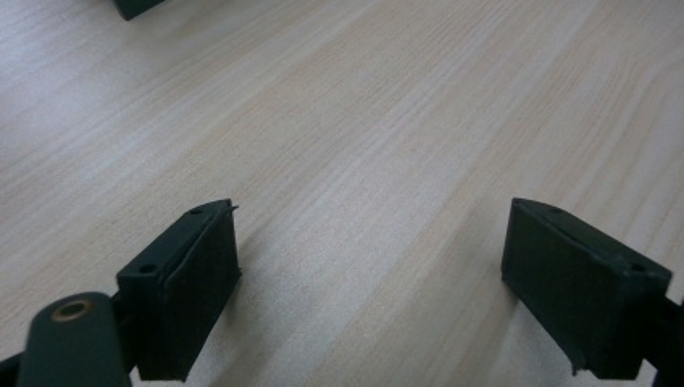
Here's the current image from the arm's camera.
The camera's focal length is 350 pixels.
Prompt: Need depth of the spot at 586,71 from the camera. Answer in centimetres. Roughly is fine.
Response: 15 cm, roughly.

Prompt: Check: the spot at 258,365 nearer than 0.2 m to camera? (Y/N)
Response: Y

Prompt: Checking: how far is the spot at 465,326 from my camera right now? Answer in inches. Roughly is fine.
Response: About 4 in from the camera.

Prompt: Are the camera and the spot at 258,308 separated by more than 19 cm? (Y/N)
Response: N

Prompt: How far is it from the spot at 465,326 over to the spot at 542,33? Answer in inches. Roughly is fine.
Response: Straight line: 5 in.

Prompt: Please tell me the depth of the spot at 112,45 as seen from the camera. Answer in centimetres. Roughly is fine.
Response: Approximately 15 cm.

